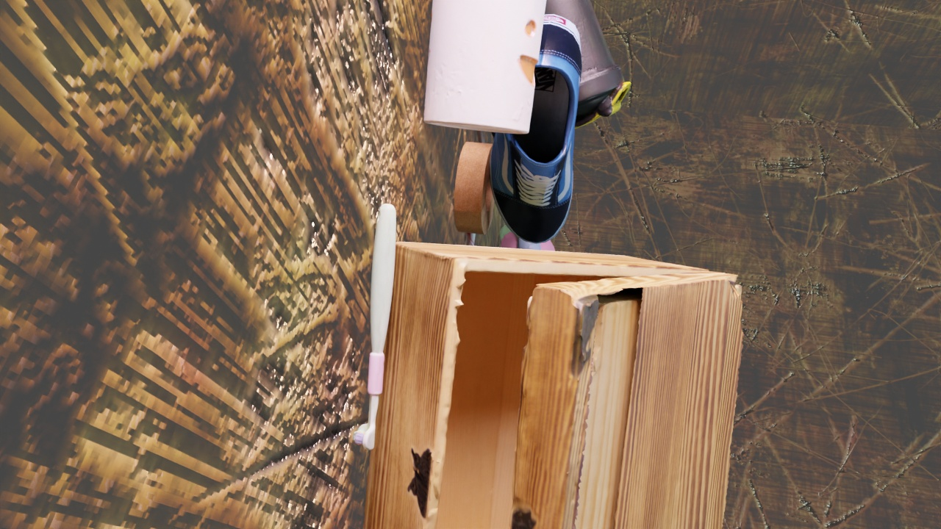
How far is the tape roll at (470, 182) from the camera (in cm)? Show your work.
Edges: (476, 142), (471, 233)
Actual span parallel to the image plane ~ 9.5 cm
Apparent span = sqrt((476 - 471)**2 + (233 - 142)**2) = 91 px
Focal length ~ 670 px
Distance = focal length * actual span / apparent span = 670 * 9.5 / 91 = 69.9 cm
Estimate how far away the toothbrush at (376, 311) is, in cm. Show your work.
Edges: (390, 204), (365, 447)
Actual span parallel to the image plane ~ 15.4 cm
Apparent span = sqrt((390 - 365)**2 + (447 - 204)**2) = 244 px
Distance = focal length * actual span / apparent span = 670 * 15.4 / 244 = 42.3 cm
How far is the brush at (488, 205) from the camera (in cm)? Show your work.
Edges: (484, 132), (484, 234)
Actual span parallel to the image plane ~ 11.6 cm
Apparent span = 234 - 132 = 102 px
Distance = focal length * actual span / apparent span = 670 * 11.6 / 102 = 76.2 cm
